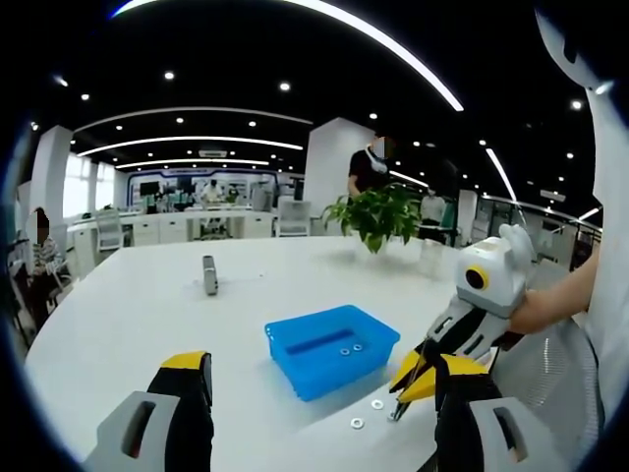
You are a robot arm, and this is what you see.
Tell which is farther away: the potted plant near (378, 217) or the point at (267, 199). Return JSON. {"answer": "point at (267, 199)"}
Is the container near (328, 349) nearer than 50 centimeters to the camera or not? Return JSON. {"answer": true}
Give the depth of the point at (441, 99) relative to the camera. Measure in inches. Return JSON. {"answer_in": 74.6}
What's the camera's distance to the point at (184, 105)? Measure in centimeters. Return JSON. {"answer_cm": 211.5}
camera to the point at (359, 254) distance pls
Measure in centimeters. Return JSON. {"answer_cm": 96.9}
